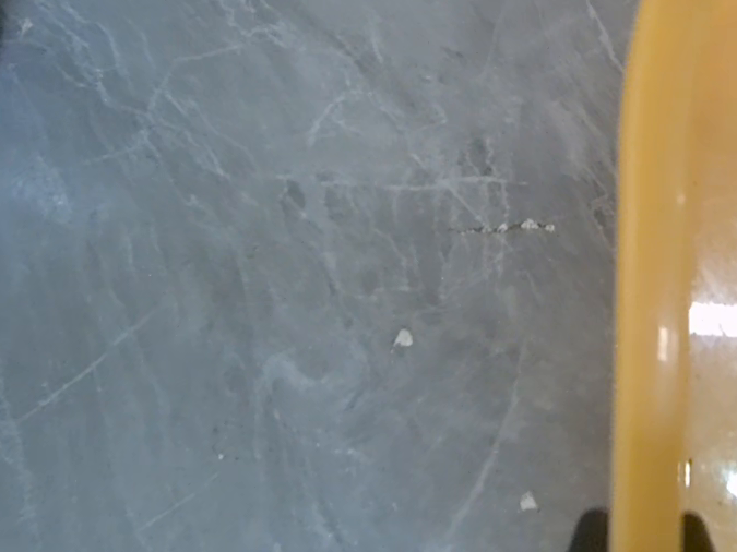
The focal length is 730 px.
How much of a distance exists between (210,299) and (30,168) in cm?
6.0

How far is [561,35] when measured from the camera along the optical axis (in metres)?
0.192

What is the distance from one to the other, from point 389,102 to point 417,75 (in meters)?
0.010

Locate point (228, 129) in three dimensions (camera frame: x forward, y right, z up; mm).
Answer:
(217, -35, 38)

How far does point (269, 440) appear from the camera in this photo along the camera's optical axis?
206mm

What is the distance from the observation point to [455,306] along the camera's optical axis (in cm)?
19.4

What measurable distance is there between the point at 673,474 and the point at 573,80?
143 millimetres

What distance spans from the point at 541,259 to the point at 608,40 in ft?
0.195

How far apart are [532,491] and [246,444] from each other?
2.78 inches

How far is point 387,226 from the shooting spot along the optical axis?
20.2 cm

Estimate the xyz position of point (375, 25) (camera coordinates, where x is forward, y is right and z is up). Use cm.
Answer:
(20.8, 0.2, 6.5)

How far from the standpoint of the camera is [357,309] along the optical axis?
0.202m

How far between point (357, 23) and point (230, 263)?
68mm

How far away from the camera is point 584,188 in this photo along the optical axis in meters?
0.186

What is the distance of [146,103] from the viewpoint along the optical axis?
0.225m

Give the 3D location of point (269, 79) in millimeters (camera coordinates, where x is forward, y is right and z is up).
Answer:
(216, -25, 51)

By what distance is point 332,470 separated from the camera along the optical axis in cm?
20.0

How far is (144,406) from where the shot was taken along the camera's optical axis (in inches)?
8.50
